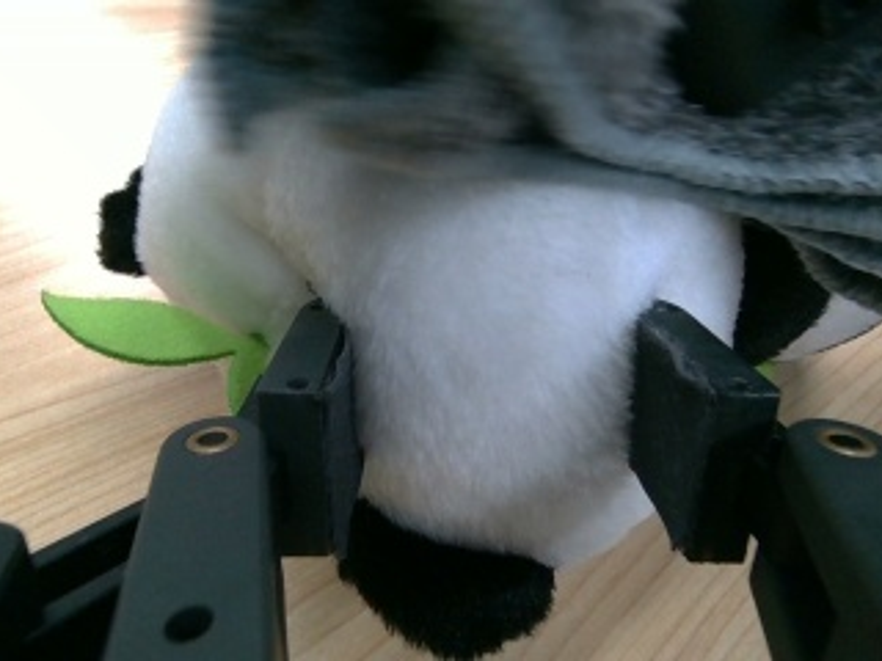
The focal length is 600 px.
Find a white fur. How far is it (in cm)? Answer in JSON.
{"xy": [489, 276], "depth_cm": 9.4}
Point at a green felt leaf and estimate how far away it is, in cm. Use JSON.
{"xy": [141, 331], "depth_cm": 12.8}
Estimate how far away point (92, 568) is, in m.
0.068
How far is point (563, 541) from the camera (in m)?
0.107
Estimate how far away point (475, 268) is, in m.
0.094
